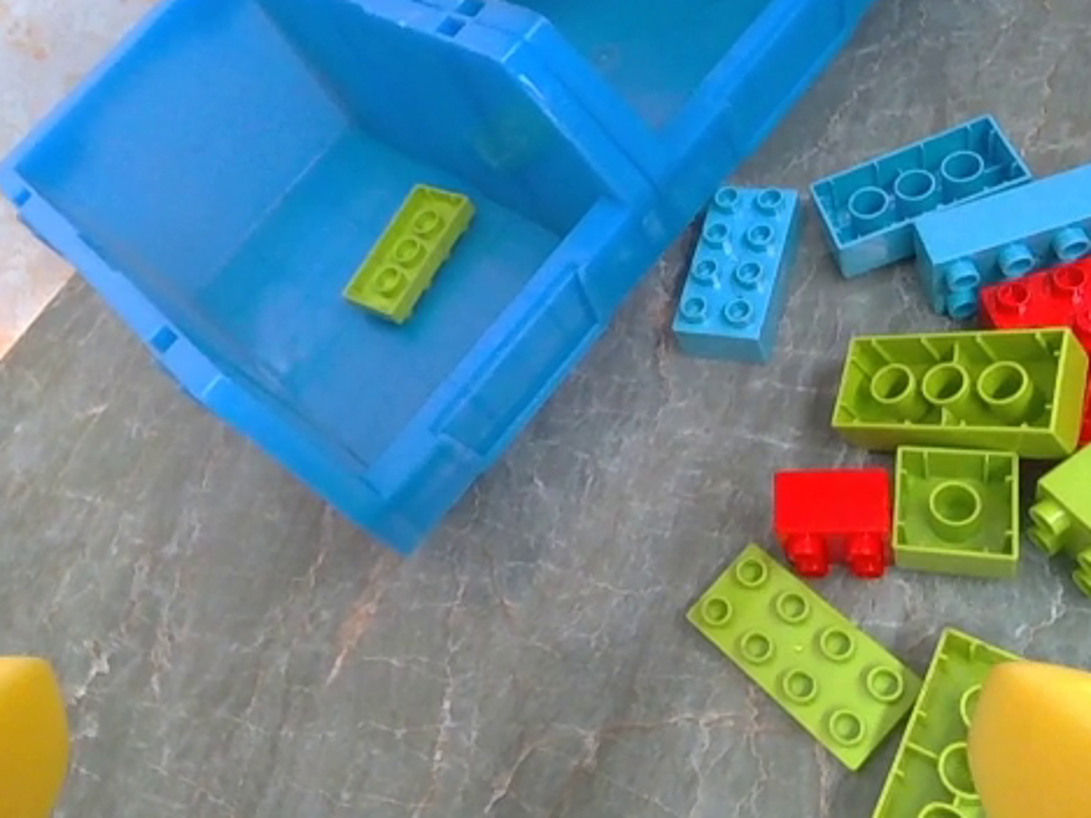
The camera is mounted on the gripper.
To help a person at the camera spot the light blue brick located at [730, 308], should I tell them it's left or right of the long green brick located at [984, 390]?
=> left
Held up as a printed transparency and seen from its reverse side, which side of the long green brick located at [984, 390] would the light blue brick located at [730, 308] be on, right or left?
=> right
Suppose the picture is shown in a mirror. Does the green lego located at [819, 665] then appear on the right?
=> no
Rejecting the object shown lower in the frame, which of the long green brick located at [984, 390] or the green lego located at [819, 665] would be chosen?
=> the long green brick
